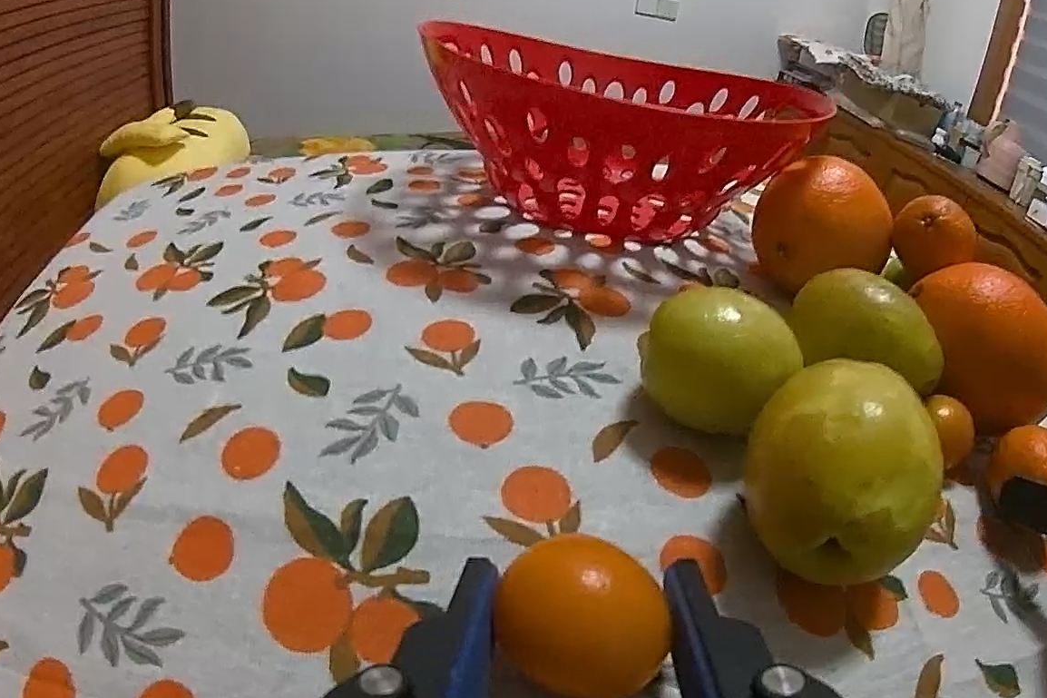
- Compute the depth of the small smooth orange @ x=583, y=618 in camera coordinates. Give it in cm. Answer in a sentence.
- It's roughly 10.1 cm from the lens.
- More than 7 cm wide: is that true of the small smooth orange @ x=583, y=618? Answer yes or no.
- No.
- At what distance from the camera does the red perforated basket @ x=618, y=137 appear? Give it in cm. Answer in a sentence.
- Its depth is about 21.9 cm.
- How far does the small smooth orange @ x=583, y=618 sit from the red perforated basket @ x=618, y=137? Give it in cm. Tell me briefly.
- 20.2 cm
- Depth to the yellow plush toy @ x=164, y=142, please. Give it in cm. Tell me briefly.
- Roughly 60.7 cm.
